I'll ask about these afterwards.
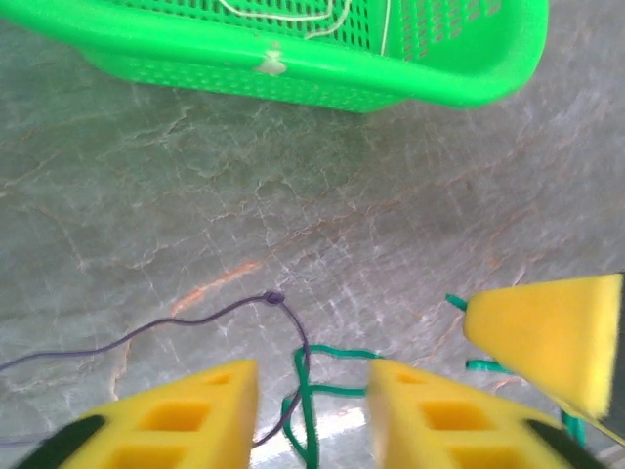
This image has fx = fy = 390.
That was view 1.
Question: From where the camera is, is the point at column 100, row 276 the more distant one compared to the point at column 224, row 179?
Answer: No

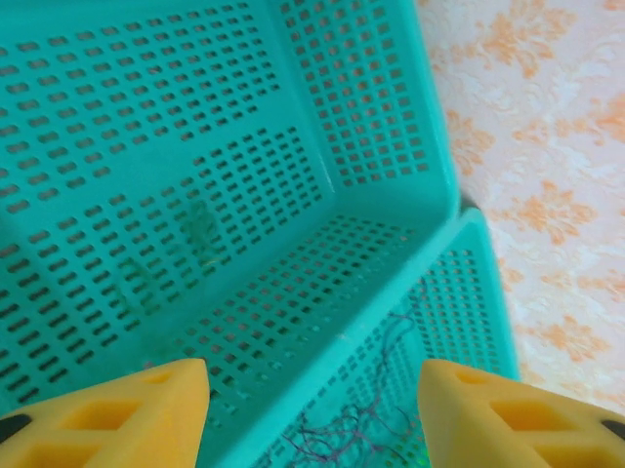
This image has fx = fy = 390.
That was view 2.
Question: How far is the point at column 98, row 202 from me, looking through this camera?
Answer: Maybe 22cm.

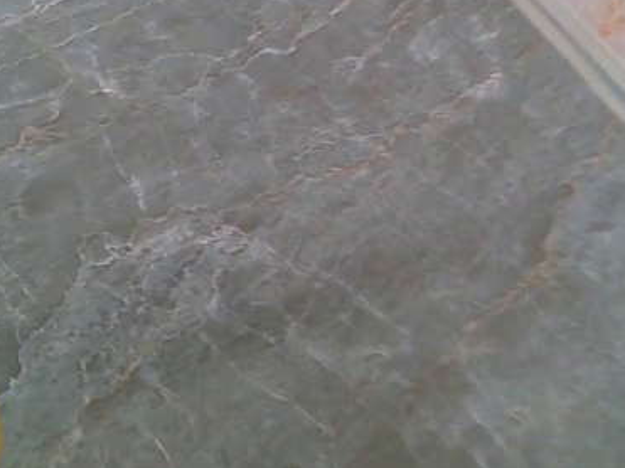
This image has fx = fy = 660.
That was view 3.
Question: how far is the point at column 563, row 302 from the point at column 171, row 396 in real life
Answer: That's roughly 12cm.

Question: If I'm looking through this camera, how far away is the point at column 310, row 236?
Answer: The point at column 310, row 236 sits about 20cm away.

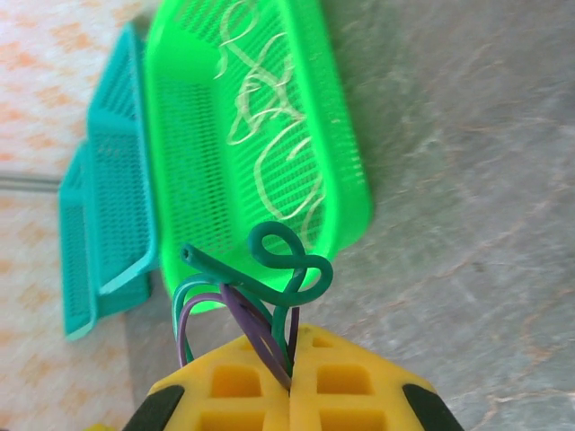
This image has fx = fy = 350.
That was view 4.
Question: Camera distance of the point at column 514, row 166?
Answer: It's roughly 24cm from the lens.

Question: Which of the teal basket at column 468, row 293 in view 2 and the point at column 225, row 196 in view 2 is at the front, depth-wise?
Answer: The point at column 225, row 196 in view 2 is in front.

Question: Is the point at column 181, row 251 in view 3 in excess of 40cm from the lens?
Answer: No

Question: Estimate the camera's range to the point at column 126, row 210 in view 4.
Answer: 63cm from the camera.

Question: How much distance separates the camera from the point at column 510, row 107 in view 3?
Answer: 24cm or so.

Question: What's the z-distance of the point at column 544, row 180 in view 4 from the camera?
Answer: Estimated at 22cm.

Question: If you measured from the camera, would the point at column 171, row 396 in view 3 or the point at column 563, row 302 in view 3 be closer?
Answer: Looks like the point at column 171, row 396 in view 3.

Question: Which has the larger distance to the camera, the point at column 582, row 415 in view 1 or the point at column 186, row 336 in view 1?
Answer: The point at column 186, row 336 in view 1 is the farther one.

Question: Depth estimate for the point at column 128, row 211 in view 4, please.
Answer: Roughly 63cm.

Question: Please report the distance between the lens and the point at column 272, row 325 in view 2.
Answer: 25cm, roughly.

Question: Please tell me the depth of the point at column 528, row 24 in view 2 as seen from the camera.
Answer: Its depth is about 25cm.

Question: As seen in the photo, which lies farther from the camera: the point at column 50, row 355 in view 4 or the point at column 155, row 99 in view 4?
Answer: The point at column 50, row 355 in view 4 is further away.

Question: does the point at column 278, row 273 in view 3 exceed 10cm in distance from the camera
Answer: Yes

